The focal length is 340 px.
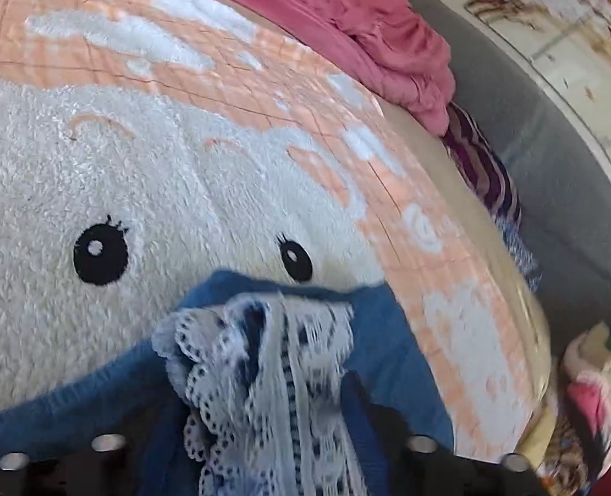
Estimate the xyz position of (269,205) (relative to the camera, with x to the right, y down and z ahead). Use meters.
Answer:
(-0.023, -0.028, 0.218)

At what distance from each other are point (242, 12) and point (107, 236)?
56.1 centimetres

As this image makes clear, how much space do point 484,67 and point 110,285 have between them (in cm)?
185.4

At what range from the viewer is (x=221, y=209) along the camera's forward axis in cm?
18.6

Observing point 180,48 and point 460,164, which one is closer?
point 180,48

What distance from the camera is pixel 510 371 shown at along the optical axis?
38.9cm

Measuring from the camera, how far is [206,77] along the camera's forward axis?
0.847ft

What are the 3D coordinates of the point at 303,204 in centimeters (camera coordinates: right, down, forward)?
(-0.1, -3.2, 24.7)

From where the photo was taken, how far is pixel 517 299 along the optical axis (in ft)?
2.277

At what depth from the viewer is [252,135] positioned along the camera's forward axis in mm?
252

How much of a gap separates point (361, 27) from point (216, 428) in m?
0.817

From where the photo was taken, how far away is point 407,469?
66mm

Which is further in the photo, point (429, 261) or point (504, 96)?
point (504, 96)

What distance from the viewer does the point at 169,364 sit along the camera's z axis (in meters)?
0.095

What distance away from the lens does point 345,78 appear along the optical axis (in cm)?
55.1

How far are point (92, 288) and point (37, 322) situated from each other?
27 millimetres

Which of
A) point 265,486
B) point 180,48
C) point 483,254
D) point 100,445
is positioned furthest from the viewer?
point 483,254

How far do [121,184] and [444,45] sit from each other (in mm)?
1083

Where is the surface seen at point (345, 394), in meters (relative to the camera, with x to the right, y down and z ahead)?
(0.014, 0.048, 0.104)

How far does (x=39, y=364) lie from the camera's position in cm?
8.2

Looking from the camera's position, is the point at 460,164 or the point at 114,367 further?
the point at 460,164

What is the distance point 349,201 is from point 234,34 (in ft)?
0.879

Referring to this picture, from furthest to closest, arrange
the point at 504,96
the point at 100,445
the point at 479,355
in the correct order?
the point at 504,96
the point at 479,355
the point at 100,445
